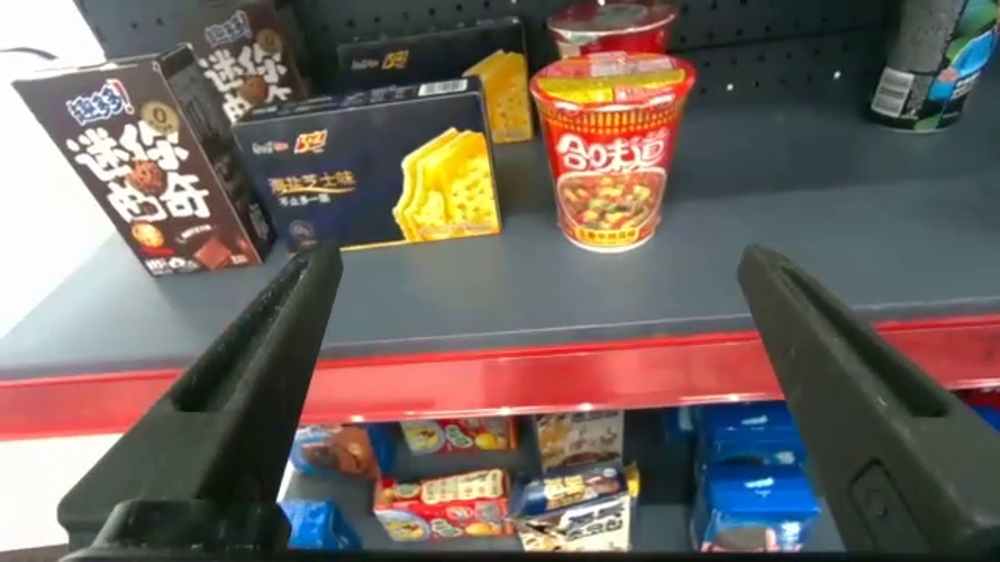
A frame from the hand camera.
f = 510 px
Question: Could you tell me the width of the dark blue box located at [369, 161]?
[A] 10.2 cm
[B] 2.3 cm
[C] 4.9 cm
Answer: A

Question: The dark blue box located at [369, 161] length?
[A] 25.6 cm
[B] 42.1 cm
[C] 15.5 cm
Answer: C

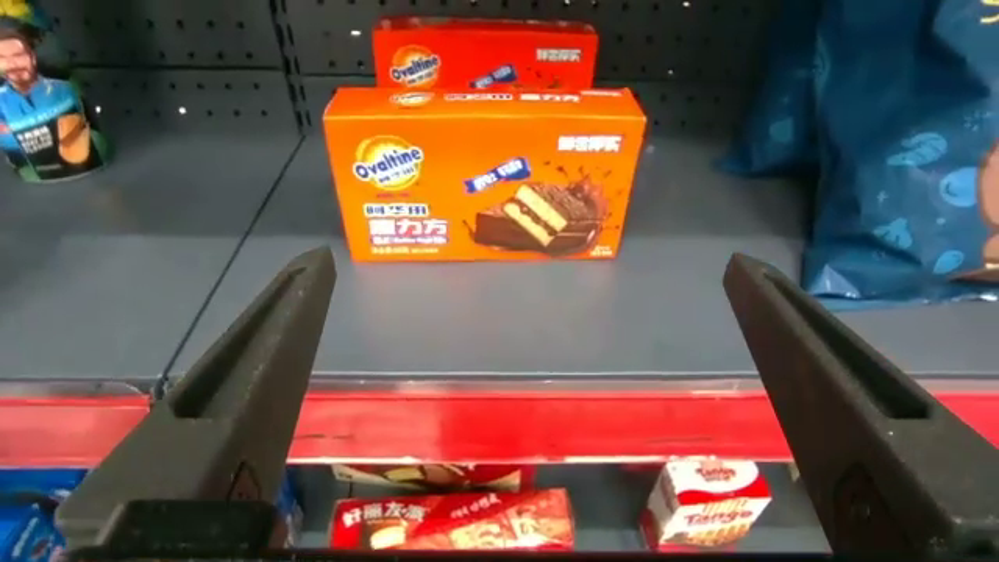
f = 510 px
Question: Could you tell me the width of the orange box located at [484, 174]?
[A] 22.3 cm
[B] 10.6 cm
[C] 5.0 cm
Answer: B

Question: The orange box located at [484, 174] length?
[A] 18.0 cm
[B] 9.3 cm
[C] 34.6 cm
[D] 66.7 cm
Answer: A

